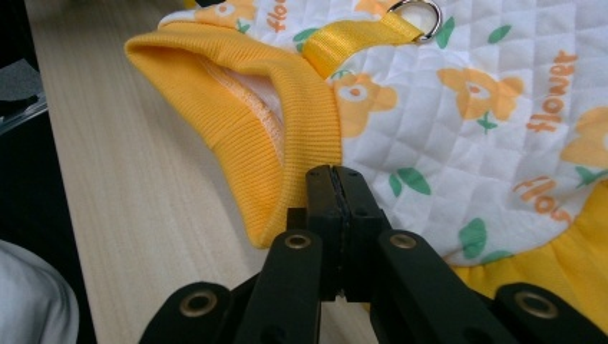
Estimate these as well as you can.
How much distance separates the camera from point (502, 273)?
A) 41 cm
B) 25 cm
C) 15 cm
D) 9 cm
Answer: D
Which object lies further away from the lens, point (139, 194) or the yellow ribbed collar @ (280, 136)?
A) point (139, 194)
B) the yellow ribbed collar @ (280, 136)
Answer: A
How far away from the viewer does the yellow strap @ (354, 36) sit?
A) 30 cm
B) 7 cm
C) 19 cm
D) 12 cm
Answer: D
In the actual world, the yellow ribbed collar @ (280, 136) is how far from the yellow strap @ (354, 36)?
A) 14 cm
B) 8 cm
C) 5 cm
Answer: C
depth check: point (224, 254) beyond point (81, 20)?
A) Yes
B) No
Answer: B
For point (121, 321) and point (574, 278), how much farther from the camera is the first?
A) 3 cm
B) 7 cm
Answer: A
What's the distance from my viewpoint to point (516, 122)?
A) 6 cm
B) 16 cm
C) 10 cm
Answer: C
